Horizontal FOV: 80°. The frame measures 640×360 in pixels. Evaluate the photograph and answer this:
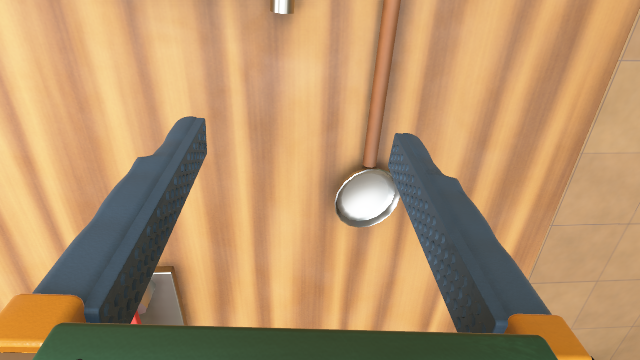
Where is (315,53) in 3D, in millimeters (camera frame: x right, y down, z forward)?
(-3, -91, 273)

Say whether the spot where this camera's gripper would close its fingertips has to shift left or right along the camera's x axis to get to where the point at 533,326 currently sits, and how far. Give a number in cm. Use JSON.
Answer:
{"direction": "right", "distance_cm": 5.3}

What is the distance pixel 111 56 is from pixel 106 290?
0.239m

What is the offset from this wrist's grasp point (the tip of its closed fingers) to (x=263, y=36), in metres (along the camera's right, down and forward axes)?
(-0.031, -0.083, 0.098)

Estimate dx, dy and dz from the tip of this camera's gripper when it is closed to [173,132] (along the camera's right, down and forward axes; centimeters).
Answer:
(-4.7, -0.2, -2.4)

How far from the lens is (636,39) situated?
107.3 cm

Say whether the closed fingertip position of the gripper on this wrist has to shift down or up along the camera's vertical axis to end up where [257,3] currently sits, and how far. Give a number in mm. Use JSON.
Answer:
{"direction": "up", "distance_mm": 101}

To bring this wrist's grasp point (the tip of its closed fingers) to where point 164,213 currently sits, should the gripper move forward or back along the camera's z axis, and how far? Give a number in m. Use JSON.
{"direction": "back", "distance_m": 0.057}

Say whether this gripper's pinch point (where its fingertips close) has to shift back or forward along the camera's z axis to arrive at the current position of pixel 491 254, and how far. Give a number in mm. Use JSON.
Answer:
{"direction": "back", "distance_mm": 68}

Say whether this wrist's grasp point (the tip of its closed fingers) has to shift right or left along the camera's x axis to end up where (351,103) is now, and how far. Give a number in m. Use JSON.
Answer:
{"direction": "right", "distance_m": 0.033}

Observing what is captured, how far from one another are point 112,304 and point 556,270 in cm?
179.5

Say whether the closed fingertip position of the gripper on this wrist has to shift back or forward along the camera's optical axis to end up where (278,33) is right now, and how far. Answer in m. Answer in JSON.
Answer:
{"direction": "forward", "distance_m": 0.097}

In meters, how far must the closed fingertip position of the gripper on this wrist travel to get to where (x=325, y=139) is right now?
0.143

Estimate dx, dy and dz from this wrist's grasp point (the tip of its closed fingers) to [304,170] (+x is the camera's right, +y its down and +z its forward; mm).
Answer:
(-5, 8, 155)

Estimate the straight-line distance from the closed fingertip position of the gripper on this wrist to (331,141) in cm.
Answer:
14.4

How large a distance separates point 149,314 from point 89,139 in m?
0.189

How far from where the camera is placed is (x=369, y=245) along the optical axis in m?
0.370

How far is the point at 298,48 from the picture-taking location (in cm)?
27.1

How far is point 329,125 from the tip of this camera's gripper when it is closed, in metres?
0.139

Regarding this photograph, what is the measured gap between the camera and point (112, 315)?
0.080 m
